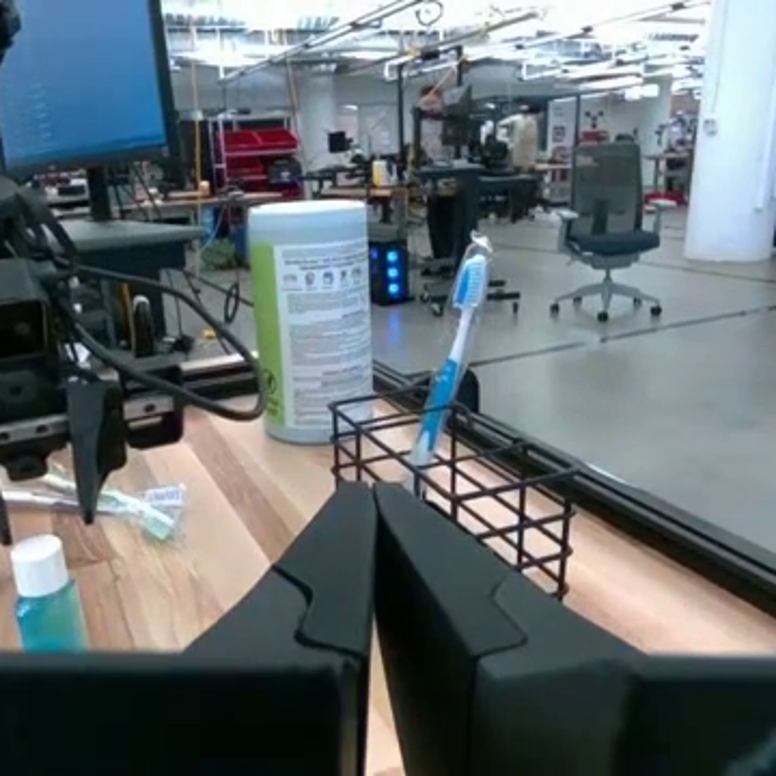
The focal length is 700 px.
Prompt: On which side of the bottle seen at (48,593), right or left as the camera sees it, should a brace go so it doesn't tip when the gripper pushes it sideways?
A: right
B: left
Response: B

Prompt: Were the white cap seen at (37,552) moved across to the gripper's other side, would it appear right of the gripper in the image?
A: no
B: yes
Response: B

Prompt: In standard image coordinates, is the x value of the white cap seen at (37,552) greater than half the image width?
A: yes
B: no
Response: B

